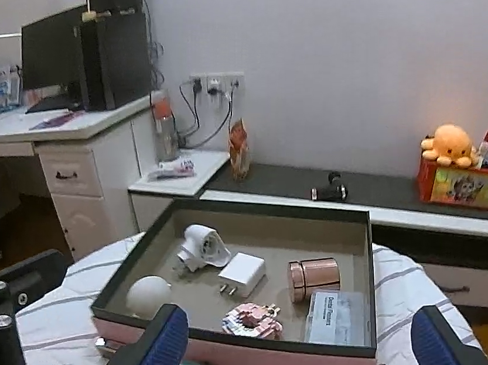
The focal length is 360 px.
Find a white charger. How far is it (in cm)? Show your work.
Pixel: (244, 272)
Opposite edges: (226, 294), (255, 256)
Apparent size = sqrt((255 - 226)**2 + (294 - 256)**2) = 48 px
Actual size ~ 5.8 cm
Depth = focal length * actual size / apparent size = 360 * 5.8 / 48 = 43.5 cm
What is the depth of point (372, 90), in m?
1.307
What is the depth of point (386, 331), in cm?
36.5
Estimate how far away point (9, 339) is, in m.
0.082
